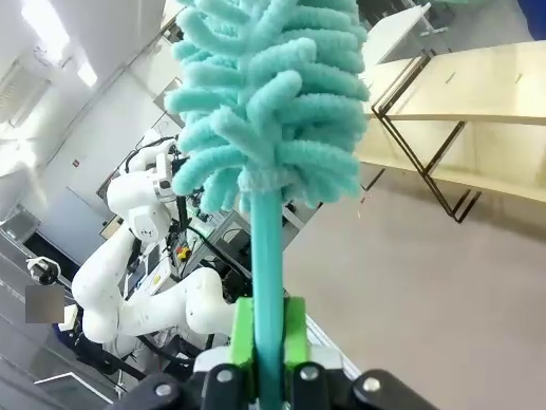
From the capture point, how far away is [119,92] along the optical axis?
5438mm

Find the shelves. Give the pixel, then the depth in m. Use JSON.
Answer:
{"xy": [497, 85], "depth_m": 0.505}

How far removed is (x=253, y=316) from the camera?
0.426 feet

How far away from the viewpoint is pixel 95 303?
96.9 cm

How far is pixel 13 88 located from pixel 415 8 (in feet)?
10.075

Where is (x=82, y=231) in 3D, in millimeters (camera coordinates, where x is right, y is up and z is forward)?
(-3084, -417, 5664)

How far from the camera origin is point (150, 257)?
10.281 feet

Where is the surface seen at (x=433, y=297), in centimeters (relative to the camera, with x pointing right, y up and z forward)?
(35.3, -19.9, 76.9)

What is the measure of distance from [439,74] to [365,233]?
0.558 metres

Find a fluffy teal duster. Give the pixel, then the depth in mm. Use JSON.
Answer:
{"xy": [270, 75], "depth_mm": 115}

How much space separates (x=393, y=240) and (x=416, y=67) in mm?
469

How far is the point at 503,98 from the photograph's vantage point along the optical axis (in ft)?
1.571

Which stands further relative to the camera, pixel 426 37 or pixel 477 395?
pixel 426 37

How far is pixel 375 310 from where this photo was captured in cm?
87.6

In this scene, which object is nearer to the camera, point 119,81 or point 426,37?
point 426,37

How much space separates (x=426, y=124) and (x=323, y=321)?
0.595 metres

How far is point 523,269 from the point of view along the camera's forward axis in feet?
2.072

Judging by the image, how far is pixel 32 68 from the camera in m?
2.563

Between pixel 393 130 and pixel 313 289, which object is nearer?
pixel 393 130
